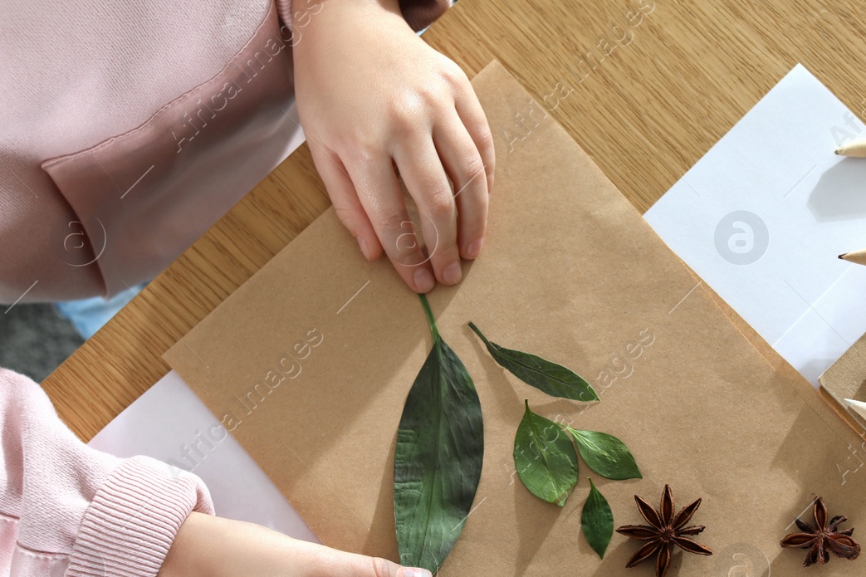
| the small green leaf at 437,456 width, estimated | 3.5cm |
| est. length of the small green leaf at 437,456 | 11.2cm |
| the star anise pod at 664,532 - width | 4.0cm |
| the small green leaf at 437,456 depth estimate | 43.2cm |
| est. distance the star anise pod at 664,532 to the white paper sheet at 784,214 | 14.6cm |
